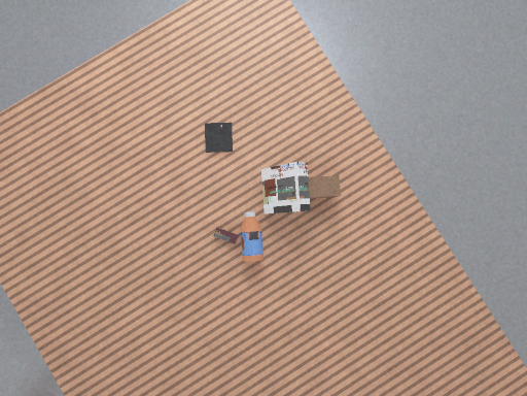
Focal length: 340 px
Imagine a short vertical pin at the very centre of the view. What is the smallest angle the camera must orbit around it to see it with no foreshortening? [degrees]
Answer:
87°
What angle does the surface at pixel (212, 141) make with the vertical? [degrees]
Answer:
90°
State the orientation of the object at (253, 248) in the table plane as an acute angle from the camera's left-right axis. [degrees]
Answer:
86°
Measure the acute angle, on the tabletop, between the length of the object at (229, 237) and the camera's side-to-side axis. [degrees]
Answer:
21°
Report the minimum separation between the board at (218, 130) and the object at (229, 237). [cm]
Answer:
21.1 centimeters
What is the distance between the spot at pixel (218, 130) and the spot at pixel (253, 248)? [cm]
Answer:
34.4 centimeters
